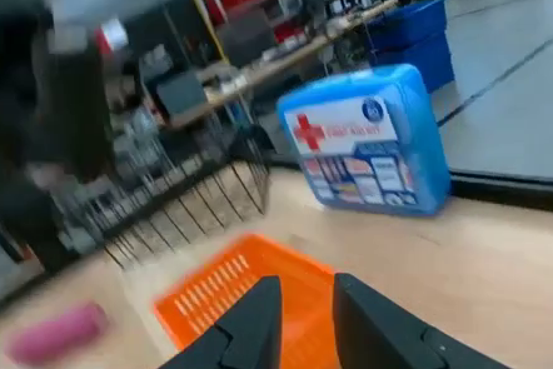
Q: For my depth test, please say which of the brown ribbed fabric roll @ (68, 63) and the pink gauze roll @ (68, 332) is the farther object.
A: pink gauze roll
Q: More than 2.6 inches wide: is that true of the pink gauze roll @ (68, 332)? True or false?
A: false
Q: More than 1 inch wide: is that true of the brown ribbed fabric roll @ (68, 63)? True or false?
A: true
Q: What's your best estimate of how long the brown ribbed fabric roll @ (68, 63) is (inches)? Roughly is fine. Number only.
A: 4
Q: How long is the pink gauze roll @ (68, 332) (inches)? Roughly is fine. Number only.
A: 4
